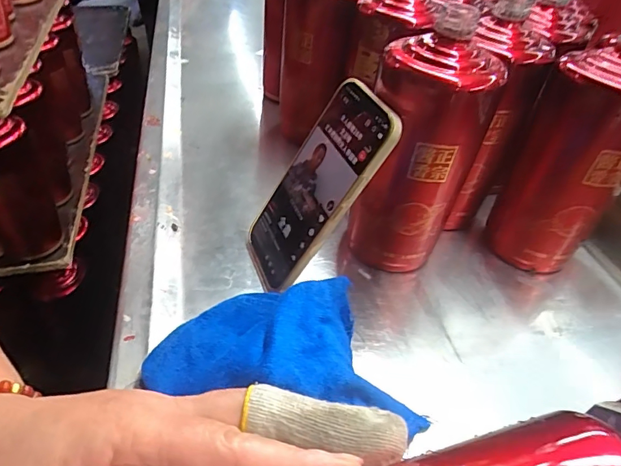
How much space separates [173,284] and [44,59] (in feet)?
1.62

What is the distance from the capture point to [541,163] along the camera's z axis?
0.38m

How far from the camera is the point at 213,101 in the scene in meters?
1.73

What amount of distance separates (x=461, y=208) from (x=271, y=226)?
0.569 ft

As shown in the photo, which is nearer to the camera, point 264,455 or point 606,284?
point 264,455

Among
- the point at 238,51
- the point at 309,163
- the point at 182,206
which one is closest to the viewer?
the point at 309,163

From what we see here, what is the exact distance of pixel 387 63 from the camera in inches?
11.55

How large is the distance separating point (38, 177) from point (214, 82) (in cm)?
122.8

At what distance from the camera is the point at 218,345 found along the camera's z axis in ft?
0.88

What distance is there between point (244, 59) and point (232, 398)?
1542 millimetres

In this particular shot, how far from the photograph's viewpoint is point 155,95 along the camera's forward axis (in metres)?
0.60

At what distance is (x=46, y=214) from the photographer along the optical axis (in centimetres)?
55.7

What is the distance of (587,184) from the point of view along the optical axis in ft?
1.08

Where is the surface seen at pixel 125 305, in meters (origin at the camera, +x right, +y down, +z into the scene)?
(-0.134, 0.052, 0.324)

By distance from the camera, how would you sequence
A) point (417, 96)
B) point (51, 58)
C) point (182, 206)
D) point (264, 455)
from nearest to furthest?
1. point (264, 455)
2. point (417, 96)
3. point (182, 206)
4. point (51, 58)

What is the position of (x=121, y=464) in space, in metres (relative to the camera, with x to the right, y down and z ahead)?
(-0.065, 0.080, 0.154)

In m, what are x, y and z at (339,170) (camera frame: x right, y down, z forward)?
(0.020, -0.043, 0.312)

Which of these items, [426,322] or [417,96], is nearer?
[417,96]

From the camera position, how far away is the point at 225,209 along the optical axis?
16.87 inches

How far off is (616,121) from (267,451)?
0.32m

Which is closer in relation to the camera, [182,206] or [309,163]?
[309,163]

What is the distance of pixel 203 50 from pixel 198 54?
0.04 metres

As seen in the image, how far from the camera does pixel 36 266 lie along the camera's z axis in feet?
1.85
